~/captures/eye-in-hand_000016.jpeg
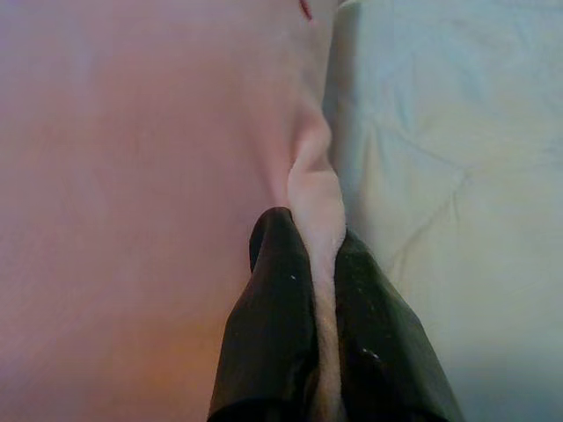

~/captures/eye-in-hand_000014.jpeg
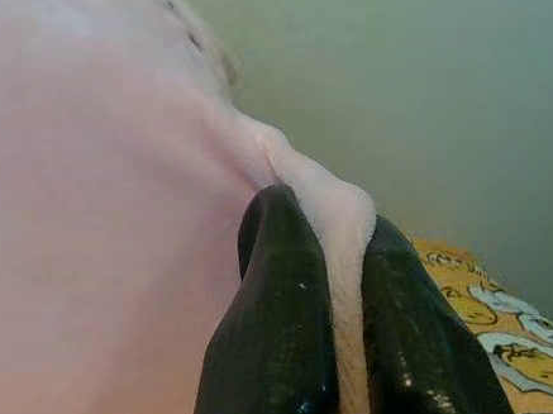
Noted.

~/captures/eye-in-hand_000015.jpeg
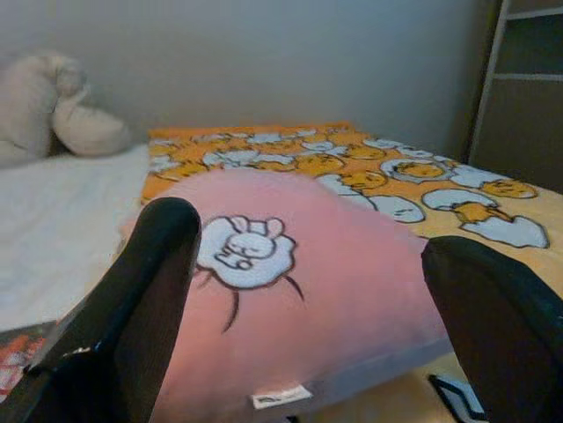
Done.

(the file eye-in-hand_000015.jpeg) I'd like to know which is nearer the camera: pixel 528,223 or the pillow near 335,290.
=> pillow near 335,290
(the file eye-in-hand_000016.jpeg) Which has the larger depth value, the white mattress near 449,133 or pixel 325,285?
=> white mattress near 449,133
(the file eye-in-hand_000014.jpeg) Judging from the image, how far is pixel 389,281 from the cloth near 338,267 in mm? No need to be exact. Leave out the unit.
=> 8
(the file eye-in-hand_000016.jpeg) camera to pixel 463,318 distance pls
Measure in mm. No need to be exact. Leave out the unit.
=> 147
